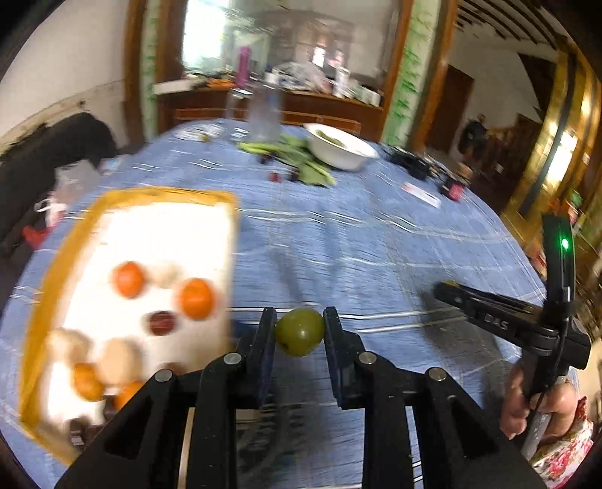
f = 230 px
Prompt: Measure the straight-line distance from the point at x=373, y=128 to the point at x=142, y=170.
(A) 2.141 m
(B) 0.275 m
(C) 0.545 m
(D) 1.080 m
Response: D

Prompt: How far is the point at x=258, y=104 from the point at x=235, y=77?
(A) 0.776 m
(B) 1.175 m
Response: A

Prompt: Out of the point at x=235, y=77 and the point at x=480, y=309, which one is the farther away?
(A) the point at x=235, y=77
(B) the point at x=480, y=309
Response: A

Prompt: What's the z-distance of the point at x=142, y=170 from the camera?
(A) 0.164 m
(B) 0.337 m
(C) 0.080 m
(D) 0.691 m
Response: B

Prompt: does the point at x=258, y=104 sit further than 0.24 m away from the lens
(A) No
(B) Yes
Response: B

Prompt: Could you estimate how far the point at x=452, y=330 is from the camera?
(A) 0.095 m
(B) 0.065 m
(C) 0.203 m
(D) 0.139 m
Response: C

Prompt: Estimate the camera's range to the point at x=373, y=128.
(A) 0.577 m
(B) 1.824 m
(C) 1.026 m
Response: C

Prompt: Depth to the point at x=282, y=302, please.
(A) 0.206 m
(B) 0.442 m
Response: A

